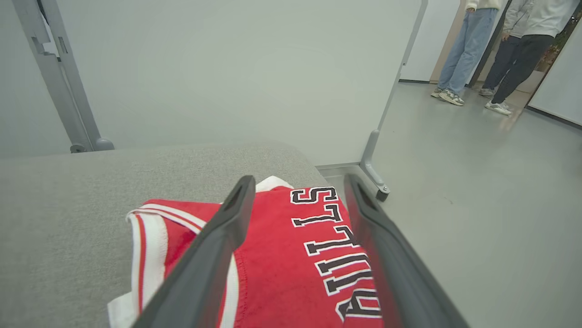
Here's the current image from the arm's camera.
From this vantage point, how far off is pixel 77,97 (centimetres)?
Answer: 55.4 cm
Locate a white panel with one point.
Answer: 227,68
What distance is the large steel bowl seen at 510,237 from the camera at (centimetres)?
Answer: not in this picture
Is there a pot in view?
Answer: no
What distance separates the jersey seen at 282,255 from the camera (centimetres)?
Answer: 19.0 cm
